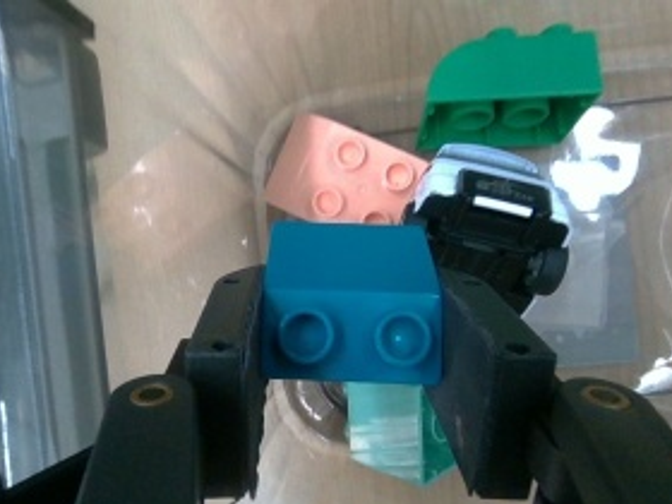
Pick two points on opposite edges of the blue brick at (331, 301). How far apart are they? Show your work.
True size ≈ 3.2 cm
Endpoints: (265, 299), (440, 306)
Apparent size = √((440 - 265)² + (306 - 299)²) = 175 px
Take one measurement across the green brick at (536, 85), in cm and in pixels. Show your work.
True size ≈ 4.7 cm
Endpoints: (425, 91), (601, 83)
Apparent size = √((601 - 425)² + (91 - 83)²) = 176 px
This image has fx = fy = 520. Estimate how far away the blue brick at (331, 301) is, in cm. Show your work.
Distance = focal length · true size / apparent size = 520 · 3.2 / 175 = 9.5 cm
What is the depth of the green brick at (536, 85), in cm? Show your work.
Distance = focal length · true size / apparent size = 520 · 4.7 / 176 = 13.9 cm
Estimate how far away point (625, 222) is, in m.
0.18
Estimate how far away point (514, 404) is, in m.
0.07
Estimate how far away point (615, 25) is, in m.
0.17
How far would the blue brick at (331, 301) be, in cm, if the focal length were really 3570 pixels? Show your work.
Distance = focal length · true size / apparent size = 3570 · 3.2 / 175 = 65.3 cm
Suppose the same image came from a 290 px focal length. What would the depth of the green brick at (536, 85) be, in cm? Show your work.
Distance = focal length · true size / apparent size = 290 · 4.7 / 176 = 7.7 cm
